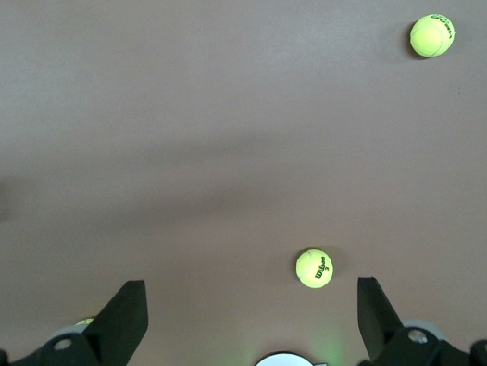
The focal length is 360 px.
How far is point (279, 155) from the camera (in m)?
0.65
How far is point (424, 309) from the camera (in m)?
0.72
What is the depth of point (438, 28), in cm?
55.6
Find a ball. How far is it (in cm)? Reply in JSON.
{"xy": [433, 31], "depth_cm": 55.8}
